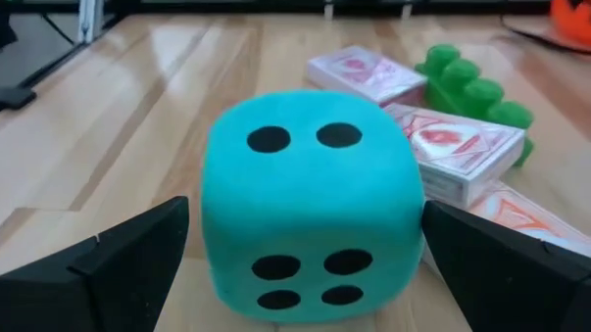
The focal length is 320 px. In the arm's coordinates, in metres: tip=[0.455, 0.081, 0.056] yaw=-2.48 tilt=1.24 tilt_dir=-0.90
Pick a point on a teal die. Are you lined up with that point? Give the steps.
Teal die: at (312, 200)
Going straight down, the gripper lands at: (308, 211)
Error right in the image ≈ 0.001 m
Error up in the image ≈ -0.002 m
Image right, in the arm's axes = (cos(yaw), sin(yaw)) = (cos(-2.48), sin(-2.48)) = (-0.789, -0.614)
Image up, in the arm's axes = (-sin(yaw), cos(yaw)) = (0.614, -0.789)
Move = error right × image right + error up × image up = 0.001 × (-0.789, -0.614) + (-0.002) × (0.614, -0.789) = (-0.002, 0.001) m
Goal = tip + move = (0.455, 0.081) + (-0.002, 0.001) = (0.453, 0.082) m
Length of the move = √((-0.002)² + 0.001²) = 0.002 m
Lined up (within 0.02 m)? 0.002 < 0.02, so yes
